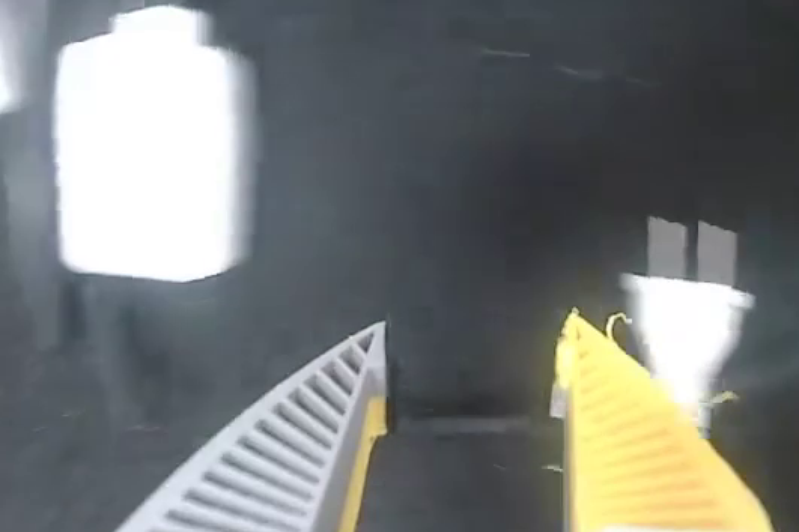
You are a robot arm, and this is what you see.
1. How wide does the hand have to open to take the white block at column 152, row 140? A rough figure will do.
5 cm.
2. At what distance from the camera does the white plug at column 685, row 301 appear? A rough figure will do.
18 cm.
